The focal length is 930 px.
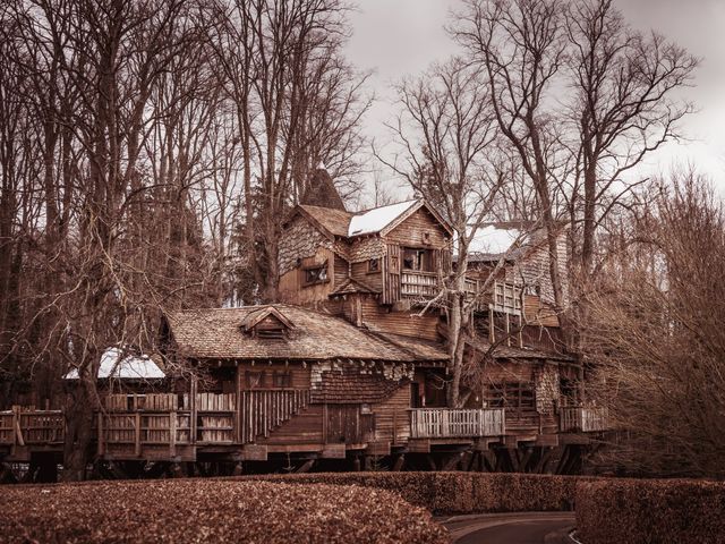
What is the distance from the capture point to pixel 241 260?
50375 millimetres

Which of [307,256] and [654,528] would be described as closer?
[654,528]

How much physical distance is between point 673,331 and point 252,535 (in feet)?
49.1

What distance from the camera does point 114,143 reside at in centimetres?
2770

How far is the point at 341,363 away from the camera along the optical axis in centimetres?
3434

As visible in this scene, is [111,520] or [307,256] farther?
[307,256]

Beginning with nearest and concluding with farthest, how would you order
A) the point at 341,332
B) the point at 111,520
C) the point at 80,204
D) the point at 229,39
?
the point at 111,520
the point at 80,204
the point at 341,332
the point at 229,39

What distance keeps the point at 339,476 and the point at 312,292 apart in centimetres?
1477

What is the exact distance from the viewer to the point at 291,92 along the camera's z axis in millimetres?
45938

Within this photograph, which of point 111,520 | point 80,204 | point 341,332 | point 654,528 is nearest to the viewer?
point 111,520

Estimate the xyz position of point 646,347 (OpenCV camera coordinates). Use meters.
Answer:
(7.09, 1.88, 23.27)

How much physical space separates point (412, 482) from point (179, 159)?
22.0 metres

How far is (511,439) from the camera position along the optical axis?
125 ft

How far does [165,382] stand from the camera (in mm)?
34375

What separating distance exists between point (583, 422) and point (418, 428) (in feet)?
32.4

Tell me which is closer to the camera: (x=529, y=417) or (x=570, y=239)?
(x=529, y=417)

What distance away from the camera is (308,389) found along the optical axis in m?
33.4

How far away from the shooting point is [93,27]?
2761 cm

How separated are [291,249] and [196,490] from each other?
27799 millimetres

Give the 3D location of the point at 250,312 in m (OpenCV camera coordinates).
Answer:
(-4.15, 1.50, 34.62)

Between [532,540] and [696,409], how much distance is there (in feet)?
20.6

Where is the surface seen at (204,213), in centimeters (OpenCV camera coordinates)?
(-819, -302, 4825)

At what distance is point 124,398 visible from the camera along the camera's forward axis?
99.0 feet
